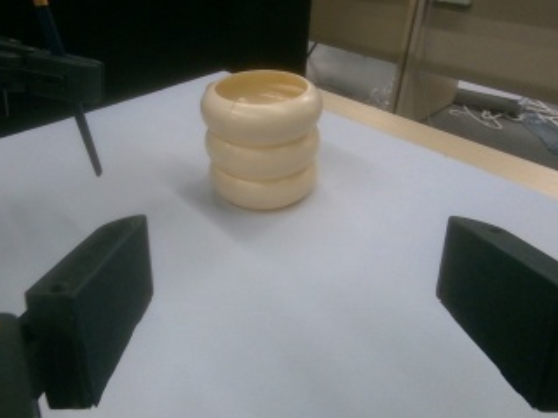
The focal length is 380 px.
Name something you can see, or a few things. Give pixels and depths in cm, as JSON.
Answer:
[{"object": "cup", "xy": [262, 138], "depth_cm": 29.2}]

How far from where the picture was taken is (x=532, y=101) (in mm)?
2162

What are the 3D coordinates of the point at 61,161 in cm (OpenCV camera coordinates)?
(-24.4, -5.4, 41.2)

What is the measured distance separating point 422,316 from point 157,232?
0.709 ft

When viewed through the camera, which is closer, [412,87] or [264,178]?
[264,178]

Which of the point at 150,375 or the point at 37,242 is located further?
the point at 37,242

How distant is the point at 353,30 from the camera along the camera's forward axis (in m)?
1.806

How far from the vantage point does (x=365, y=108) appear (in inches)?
22.66

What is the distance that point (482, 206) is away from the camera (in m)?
0.351

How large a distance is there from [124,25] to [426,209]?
32.63 inches

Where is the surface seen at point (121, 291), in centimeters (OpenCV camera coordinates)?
(-3.4, 1.8, 7.9)

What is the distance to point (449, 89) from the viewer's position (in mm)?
2091

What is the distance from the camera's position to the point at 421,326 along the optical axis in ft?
0.822

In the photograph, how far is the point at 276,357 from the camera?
232 millimetres

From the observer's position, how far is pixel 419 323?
9.96 inches

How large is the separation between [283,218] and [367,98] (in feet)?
6.489

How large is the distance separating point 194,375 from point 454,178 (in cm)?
30.7

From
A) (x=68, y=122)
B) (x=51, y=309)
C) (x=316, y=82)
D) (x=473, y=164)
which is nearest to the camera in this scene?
(x=51, y=309)
